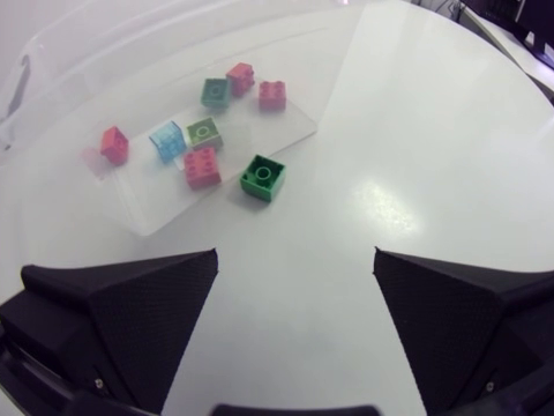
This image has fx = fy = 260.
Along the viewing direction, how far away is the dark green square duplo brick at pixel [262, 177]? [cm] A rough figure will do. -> approximately 25 centimetres
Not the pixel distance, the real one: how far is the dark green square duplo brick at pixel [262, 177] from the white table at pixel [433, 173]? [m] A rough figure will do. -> approximately 0.19 metres
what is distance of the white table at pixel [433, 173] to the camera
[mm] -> approximately 262 millimetres
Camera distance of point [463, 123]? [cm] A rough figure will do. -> approximately 30 centimetres
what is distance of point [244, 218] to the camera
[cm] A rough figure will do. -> approximately 24 centimetres
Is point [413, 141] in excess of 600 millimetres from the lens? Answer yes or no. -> no
